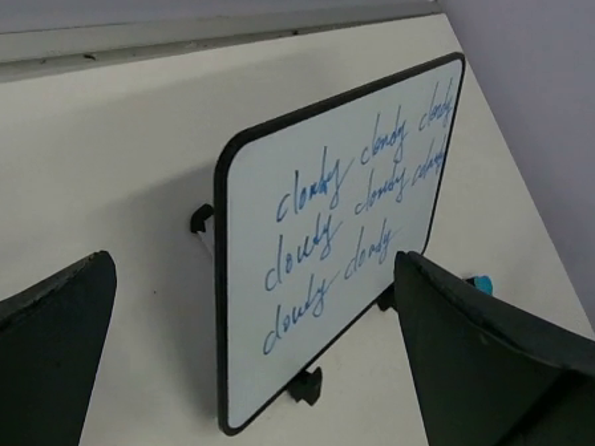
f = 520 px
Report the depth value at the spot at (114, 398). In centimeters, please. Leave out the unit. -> 32.3
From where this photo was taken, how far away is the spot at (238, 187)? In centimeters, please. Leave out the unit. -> 25.2
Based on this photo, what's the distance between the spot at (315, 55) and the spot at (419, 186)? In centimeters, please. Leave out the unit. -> 20.0
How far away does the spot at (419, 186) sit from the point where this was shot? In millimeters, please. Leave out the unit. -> 465
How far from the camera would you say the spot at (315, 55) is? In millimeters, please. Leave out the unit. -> 563
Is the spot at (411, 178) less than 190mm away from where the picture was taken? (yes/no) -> No
